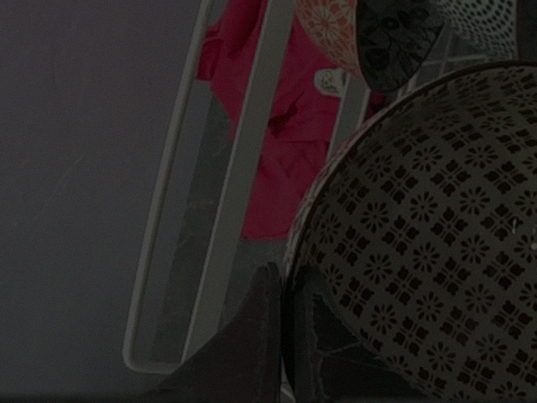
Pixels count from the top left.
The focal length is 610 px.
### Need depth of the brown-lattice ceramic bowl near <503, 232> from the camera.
7.5 inches.

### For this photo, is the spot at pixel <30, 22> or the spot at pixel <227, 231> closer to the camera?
The spot at pixel <227, 231>.

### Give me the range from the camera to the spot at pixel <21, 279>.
25.8 inches.

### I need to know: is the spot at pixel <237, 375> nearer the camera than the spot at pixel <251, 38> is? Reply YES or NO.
YES.

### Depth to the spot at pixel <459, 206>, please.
7.3 inches.

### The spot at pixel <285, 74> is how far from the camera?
18.7 inches.

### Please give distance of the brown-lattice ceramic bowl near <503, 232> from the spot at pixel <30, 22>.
22.2 inches.

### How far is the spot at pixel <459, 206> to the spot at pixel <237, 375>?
4.8 inches.

